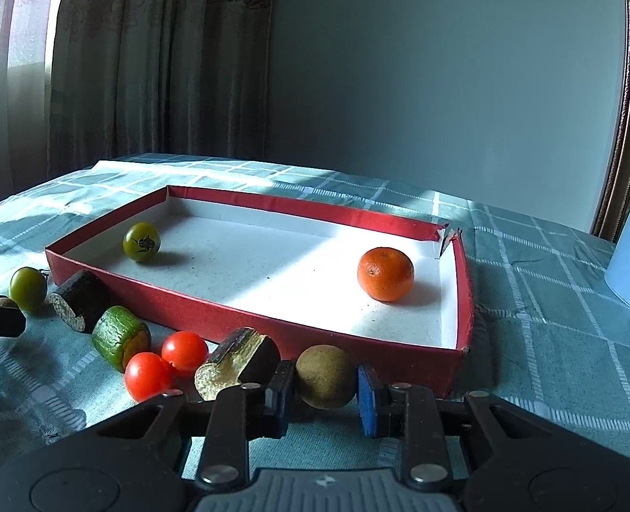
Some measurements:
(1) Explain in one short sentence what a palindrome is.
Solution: A palindrome is a word or phrase that reads the same forwards and backwards.
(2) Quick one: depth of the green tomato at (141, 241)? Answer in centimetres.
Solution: 27.5 centimetres
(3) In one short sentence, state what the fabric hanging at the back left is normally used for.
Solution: It is a curtain, normally used to cover a window and block light.
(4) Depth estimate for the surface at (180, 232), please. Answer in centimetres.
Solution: 34.9 centimetres
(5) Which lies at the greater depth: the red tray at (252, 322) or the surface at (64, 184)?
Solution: the surface at (64, 184)
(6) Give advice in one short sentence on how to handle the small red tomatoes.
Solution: Grip them gently, because they can easily be squashed or split.
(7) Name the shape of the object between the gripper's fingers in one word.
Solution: Ball
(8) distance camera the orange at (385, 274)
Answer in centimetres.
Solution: 25.1 centimetres
